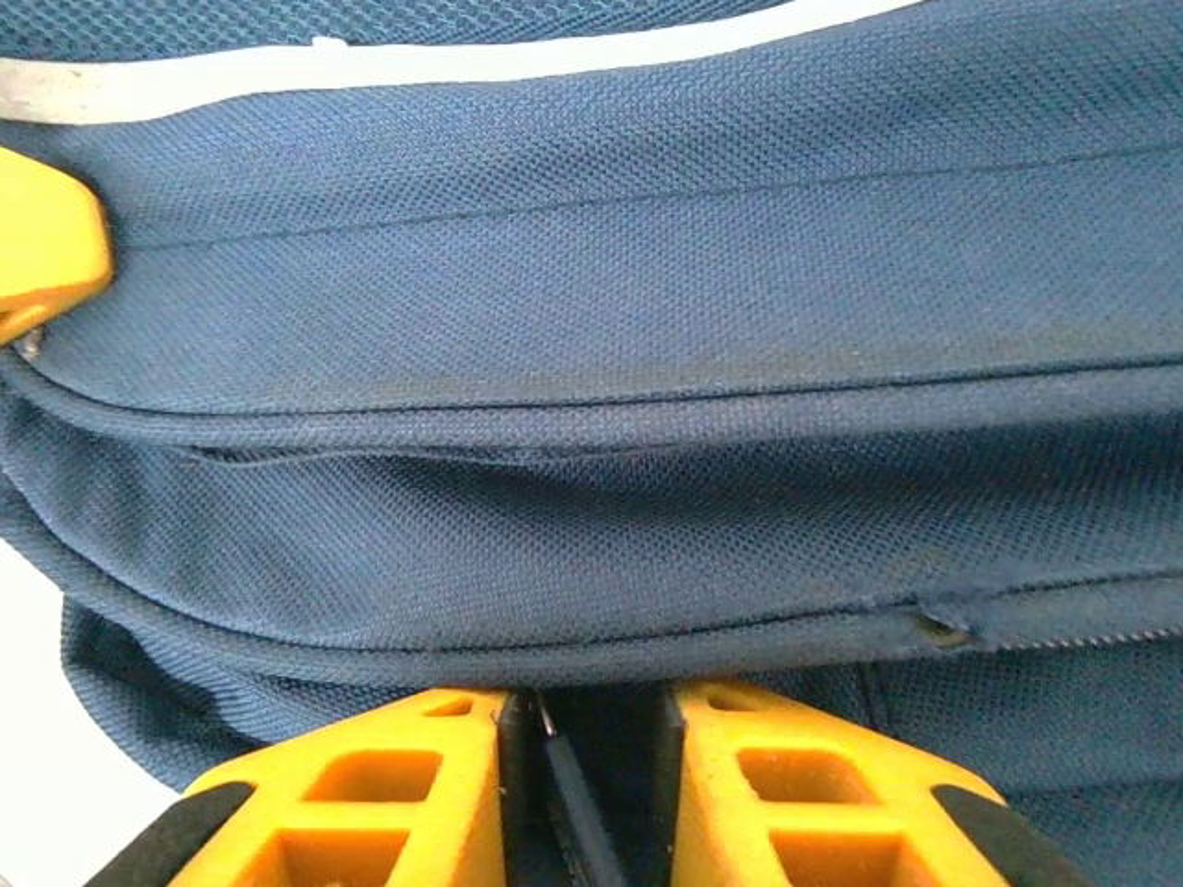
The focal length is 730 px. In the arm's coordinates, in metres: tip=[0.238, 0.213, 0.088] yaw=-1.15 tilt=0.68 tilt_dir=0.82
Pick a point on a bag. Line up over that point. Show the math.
Bag: at (758, 359)
Spot straight below the gripper: (592, 701)
Gap right in the image ≈ 0.022 m
Gap up in the image ≈ 0.043 m
Image right, in the arm's axes = (cos(yaw), sin(yaw)) = (cos(-1.15), sin(-1.15)) = (0.408, -0.913)
Image up, in the arm's axes = (-sin(yaw), cos(yaw)) = (0.913, 0.408)
Move = gap right × image right + gap up × image up = 0.022 × (0.408, -0.913) + 0.043 × (0.913, 0.408) = (0.048, -0.003) m
New position = tip + move = (0.238, 0.213) + (0.048, -0.003) = (0.286, 0.210) m
Distance to move = √(0.048² + (-0.003)²) = 0.048 m
Lined up to begin with (within 0.02 m)? 0.048 ≥ 0.02, so no
